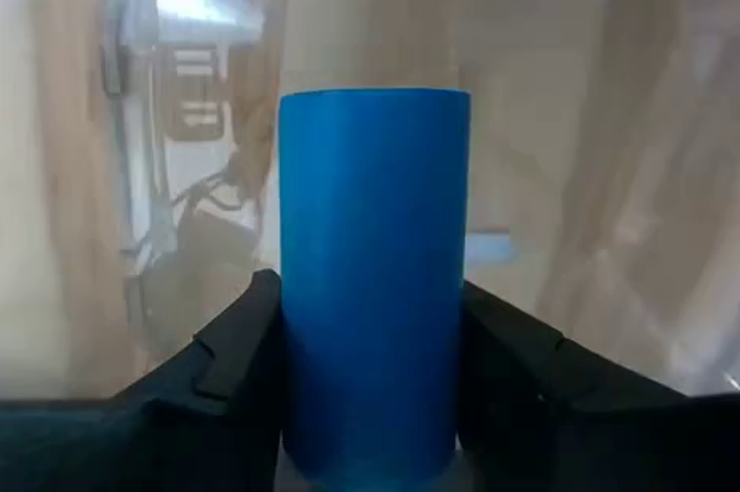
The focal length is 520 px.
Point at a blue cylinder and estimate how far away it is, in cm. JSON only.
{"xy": [374, 141], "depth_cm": 7.2}
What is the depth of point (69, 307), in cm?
18.3
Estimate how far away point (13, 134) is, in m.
0.16
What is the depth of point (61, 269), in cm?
17.7
